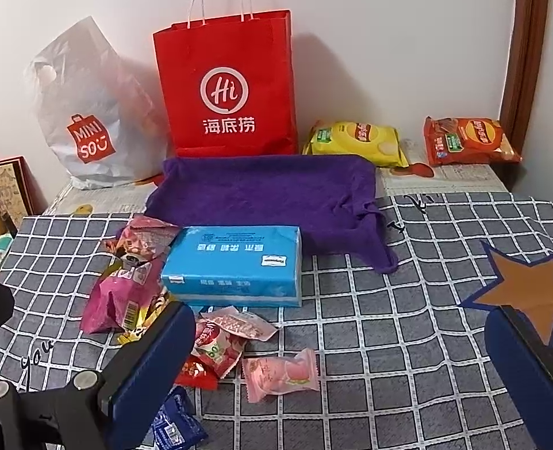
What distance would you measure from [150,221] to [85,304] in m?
0.16

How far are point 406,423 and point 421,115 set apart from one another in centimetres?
61.3

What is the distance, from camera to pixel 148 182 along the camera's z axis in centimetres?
65.5

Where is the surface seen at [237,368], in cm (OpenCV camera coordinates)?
(-4.4, 14.5, 33.9)

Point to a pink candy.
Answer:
(281, 372)

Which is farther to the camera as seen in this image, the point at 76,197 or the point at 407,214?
the point at 76,197

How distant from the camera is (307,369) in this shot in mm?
310

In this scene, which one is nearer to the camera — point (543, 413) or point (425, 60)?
point (543, 413)

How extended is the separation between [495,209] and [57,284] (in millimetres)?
692

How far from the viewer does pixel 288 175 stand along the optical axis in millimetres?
605

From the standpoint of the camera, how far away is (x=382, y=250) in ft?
1.40

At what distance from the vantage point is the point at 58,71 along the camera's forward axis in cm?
47.2

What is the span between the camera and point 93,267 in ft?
1.57

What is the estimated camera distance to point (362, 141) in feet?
2.04

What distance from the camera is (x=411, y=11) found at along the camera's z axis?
549mm

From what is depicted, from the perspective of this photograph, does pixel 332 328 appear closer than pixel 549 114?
Yes

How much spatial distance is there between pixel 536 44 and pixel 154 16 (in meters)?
0.77

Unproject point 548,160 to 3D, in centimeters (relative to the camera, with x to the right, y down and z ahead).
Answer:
(52.6, -12.3, 53.4)
